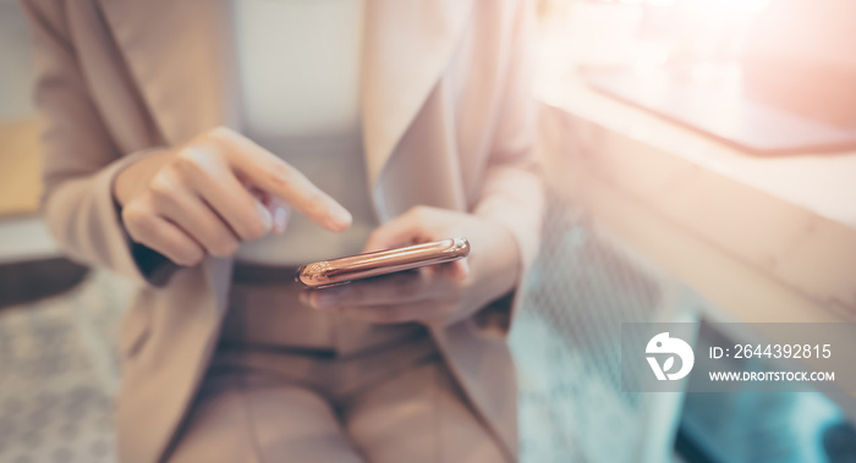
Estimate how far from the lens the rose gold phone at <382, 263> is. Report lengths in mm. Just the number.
360
